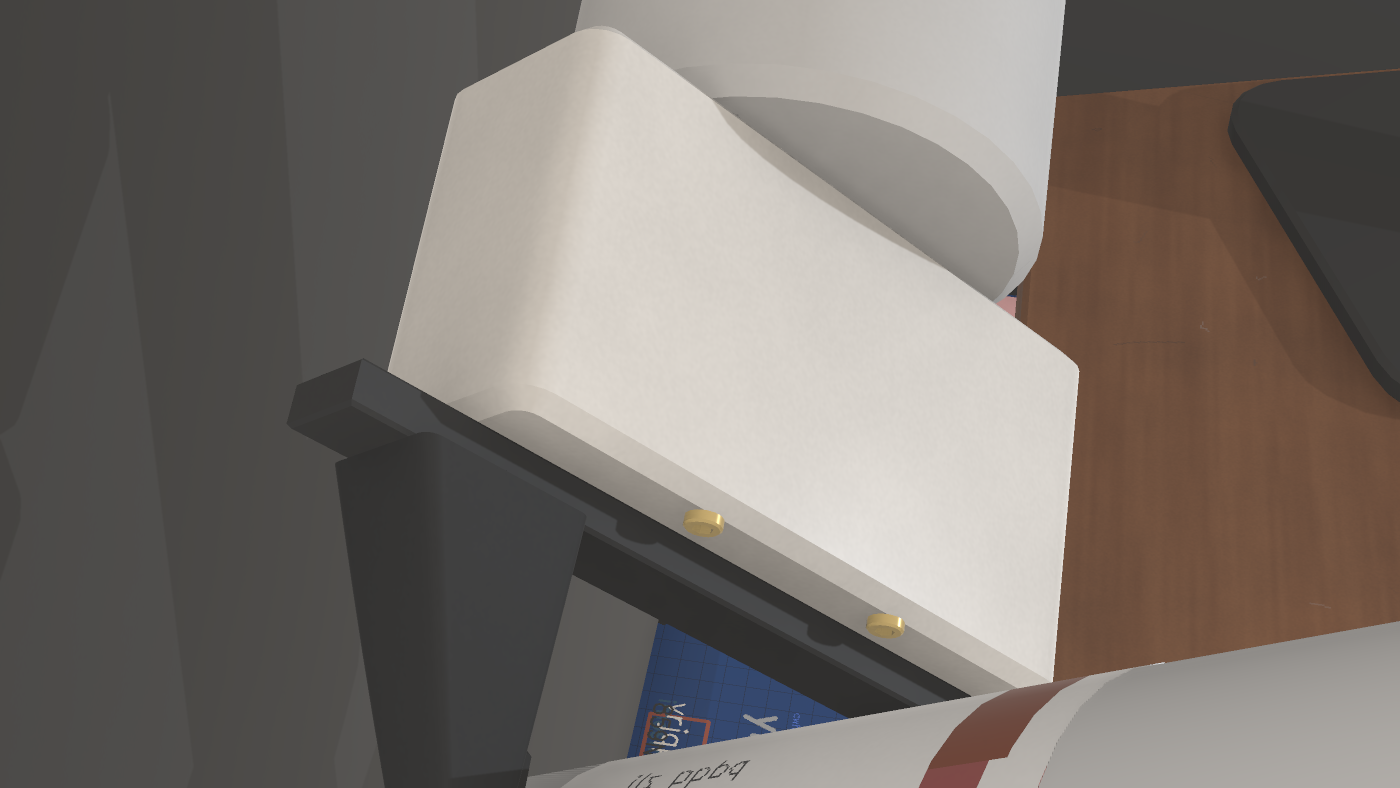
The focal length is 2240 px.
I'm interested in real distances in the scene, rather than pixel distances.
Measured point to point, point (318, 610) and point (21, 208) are 0.230 metres apart.
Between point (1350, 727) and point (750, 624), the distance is 0.112 metres.
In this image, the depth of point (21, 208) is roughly 0.341 metres.
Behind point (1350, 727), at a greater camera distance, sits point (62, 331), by 0.182 metres.
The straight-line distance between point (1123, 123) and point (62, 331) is 0.488 metres.
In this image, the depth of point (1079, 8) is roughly 0.635 metres.
